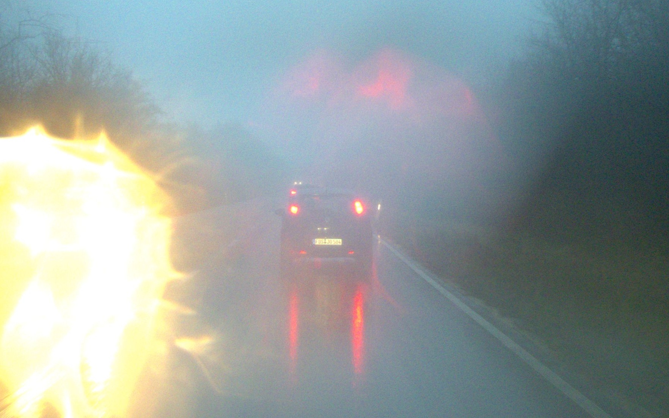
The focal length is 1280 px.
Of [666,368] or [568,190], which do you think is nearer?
[666,368]

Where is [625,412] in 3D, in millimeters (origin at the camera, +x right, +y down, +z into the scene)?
(2030, 1406, 8931)

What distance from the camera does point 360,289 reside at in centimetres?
2205

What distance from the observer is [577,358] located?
1151cm

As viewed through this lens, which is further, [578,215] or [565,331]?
[578,215]

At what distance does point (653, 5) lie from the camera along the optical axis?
29.0 metres

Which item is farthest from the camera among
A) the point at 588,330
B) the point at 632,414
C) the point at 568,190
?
the point at 568,190

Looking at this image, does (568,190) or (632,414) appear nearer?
(632,414)

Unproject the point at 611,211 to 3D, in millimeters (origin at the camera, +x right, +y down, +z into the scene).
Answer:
(6616, 63, 30580)

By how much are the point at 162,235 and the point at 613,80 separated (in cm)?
1379

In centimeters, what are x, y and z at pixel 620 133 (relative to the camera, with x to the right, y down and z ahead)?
(622, -162, 2783)

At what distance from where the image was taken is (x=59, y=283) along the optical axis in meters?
22.4

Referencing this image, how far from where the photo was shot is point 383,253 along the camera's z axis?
22.0 m

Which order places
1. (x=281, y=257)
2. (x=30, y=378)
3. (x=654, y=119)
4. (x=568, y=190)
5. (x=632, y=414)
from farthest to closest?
(x=568, y=190) → (x=654, y=119) → (x=281, y=257) → (x=30, y=378) → (x=632, y=414)

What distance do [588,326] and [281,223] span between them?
9.57 meters

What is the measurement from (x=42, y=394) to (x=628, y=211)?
2080 centimetres

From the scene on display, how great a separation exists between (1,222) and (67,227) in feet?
53.5

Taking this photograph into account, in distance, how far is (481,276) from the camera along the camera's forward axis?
20589mm

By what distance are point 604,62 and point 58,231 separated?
15.0 meters

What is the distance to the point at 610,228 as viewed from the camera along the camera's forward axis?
3021 centimetres

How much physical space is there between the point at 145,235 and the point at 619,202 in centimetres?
1131

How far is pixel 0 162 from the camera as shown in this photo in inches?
1591

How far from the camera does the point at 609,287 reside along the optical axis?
18105 mm
